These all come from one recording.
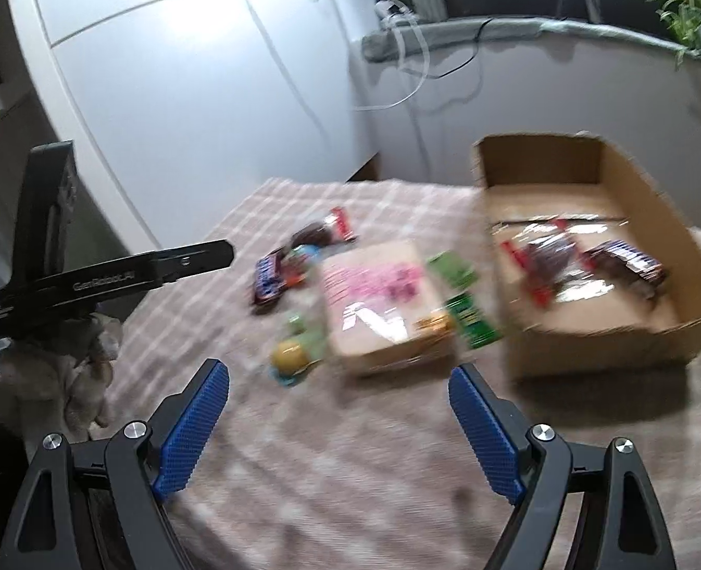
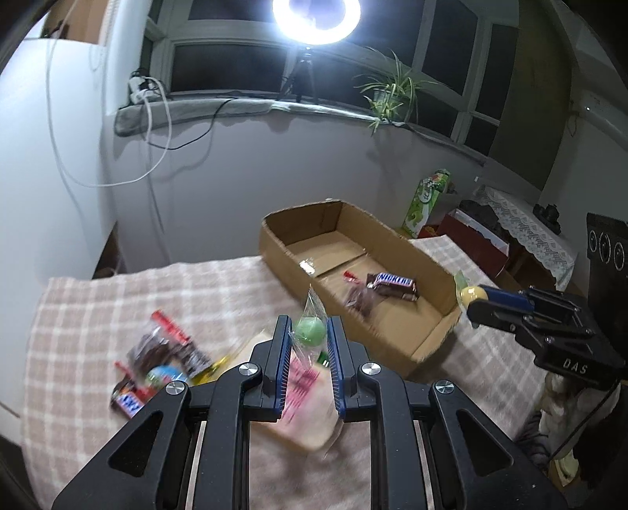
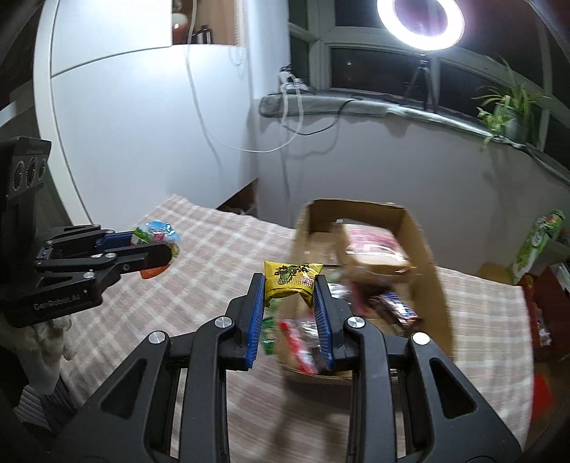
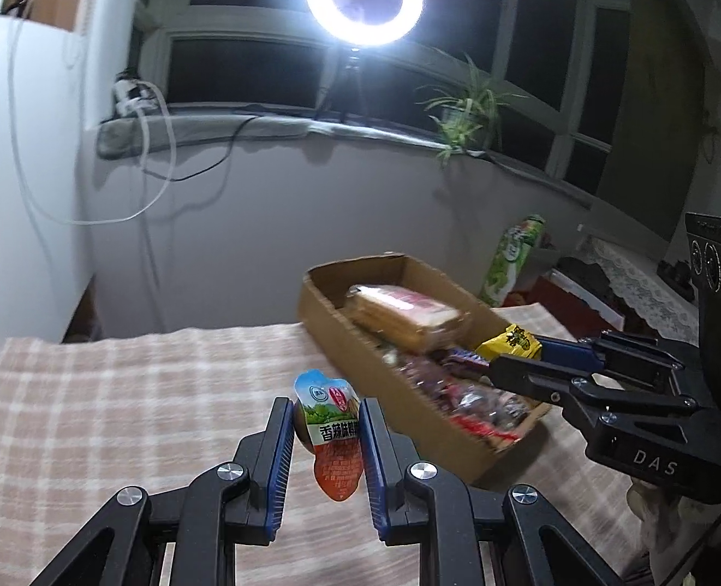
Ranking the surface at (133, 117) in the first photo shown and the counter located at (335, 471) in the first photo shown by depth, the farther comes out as the surface at (133, 117) in the first photo shown.
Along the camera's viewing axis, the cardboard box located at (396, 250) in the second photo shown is 34.3 cm out.
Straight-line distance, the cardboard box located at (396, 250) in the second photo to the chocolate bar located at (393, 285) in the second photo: 6.4 cm.
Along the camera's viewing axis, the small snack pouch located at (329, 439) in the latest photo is 10.1 cm out.
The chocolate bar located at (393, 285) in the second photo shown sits 30.5 cm from the camera.
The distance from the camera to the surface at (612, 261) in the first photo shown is 19.1 cm.
